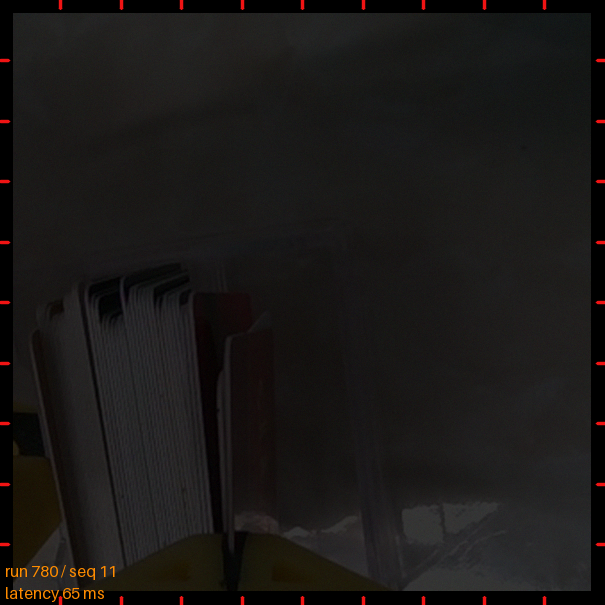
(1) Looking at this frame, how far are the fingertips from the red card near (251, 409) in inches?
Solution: around 1.6 in
